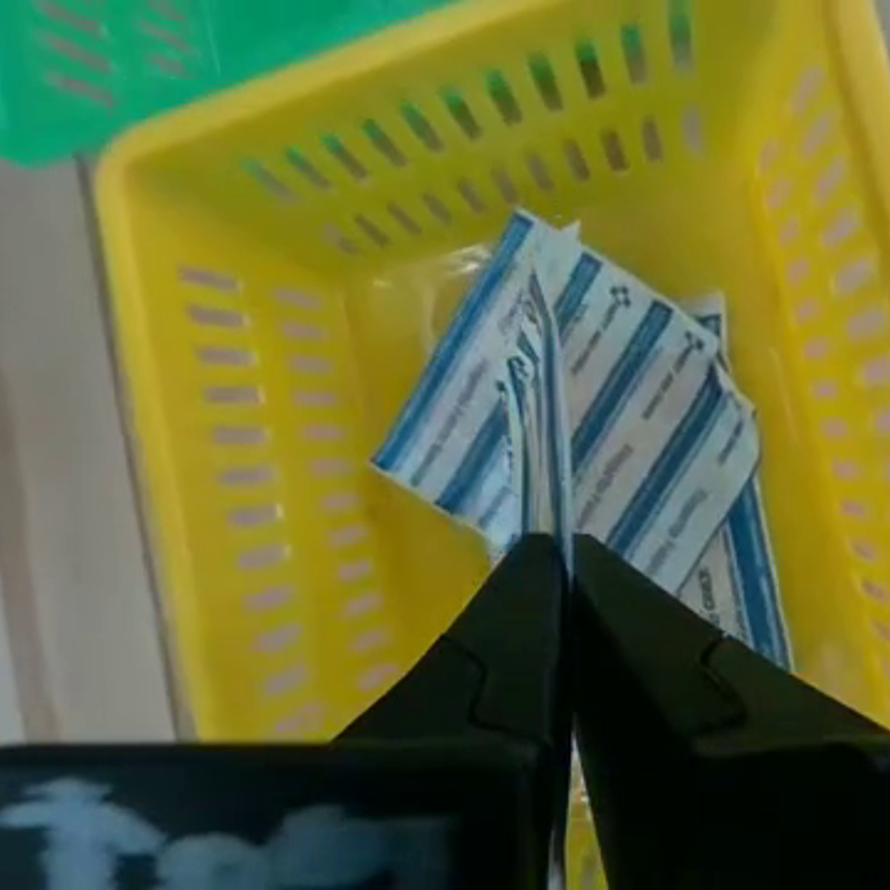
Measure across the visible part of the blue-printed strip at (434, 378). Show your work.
Real size ≈ 5.6 cm
Opposite edges: (383, 469), (527, 218)
Size in the image = √((527 − 383)² + (469 − 218)²) = 289 px
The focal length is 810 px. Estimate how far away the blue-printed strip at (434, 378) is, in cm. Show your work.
Distance from the camera = focal length × real size / size in the image = 810 × 5.6 / 289 = 15.7 cm
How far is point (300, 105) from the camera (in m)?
0.120
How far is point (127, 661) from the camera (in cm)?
19.2
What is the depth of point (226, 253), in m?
0.143
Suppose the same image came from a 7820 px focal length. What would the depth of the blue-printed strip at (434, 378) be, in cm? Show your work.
Distance from the camera = focal length × real size / size in the image = 7820 × 5.6 / 289 = 151.5 cm
